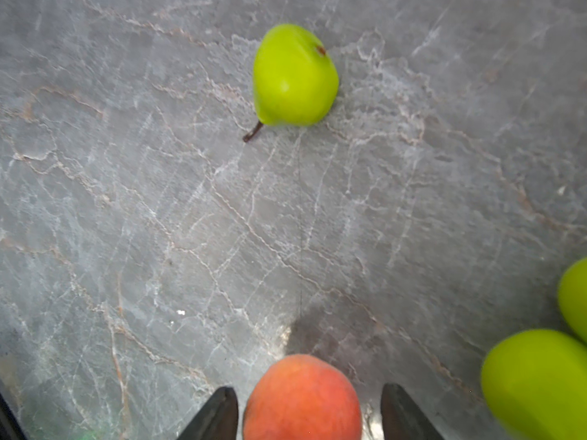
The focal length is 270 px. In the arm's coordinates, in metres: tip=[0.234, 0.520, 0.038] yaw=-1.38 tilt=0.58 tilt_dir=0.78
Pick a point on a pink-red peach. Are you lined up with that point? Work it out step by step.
Pink-red peach: at (302, 423)
Spot straight below the gripper: (304, 399)
Gap right in the image ~ 0.004 m
Gap up in the image ~ 0.002 m
Image right, in the arm's axes = (cos(yaw), sin(yaw)) = (cos(-1.38), sin(-1.38)) = (0.190, -0.982)
Image up, in the arm's axes = (-sin(yaw), cos(yaw)) = (0.982, 0.190)
Move = gap right * image right + gap up * image up = 0.004 * (0.190, -0.982) + 0.002 * (0.982, 0.190) = (0.003, -0.004) m
Goal = tip + move = (0.234, 0.520) + (0.003, -0.004) = (0.237, 0.516) m
Distance to move = sqrt(0.003**2 + (-0.004)**2) = 0.005 m
Lined up (within 0.02 m)? 0.005 < 0.02, so yes
